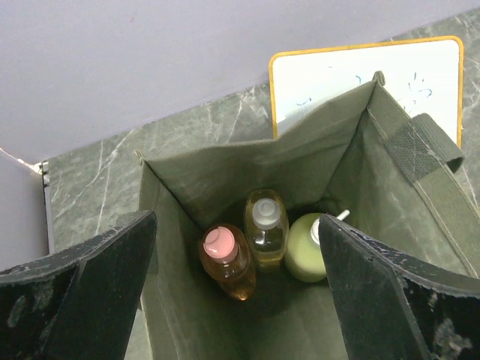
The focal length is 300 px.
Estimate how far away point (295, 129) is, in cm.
22.3
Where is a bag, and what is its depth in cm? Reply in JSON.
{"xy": [357, 155], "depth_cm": 29.7}
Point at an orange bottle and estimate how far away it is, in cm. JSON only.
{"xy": [226, 258], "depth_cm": 28.3}
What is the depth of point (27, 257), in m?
0.487
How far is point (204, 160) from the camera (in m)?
0.230
